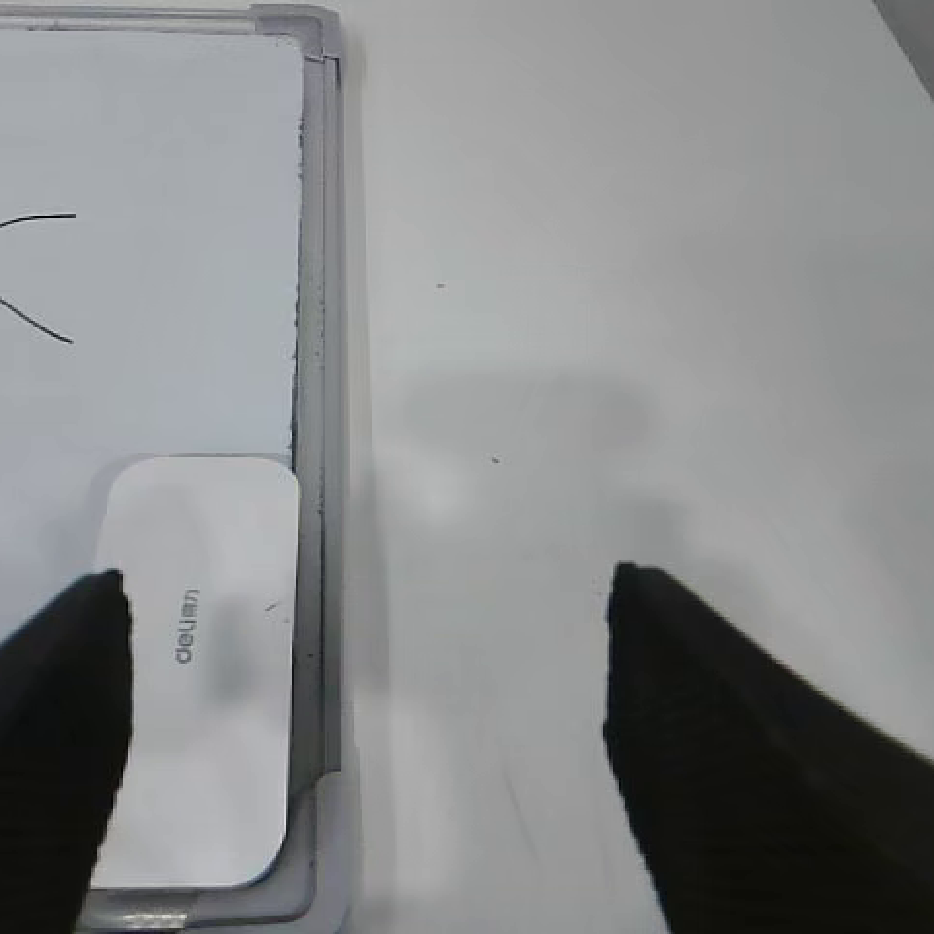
The white eraser at column 207, row 652, left or right of the fingertips, and how much? (Unit: cm) Answer in a sentence. -> The lateral shift required before the jaws line up with the white eraser at column 207, row 652 is 4.8 centimetres to the left.
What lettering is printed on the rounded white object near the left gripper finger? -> The grey brand name "deli"
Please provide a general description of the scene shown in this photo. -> A framed board lies at the left on a pale, slightly glossy surface, and a rounded white object rests on its lower right corner. Two dark gripper fingers extend into view from the lower left and lower right. The surface to the right of the board is largely empty apart from a few small specks and soft reflections.
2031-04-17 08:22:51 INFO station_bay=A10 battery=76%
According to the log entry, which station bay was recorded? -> The recorded station bay was A10.
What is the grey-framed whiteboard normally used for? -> It is normally used for writing or drawing with erasable markers.
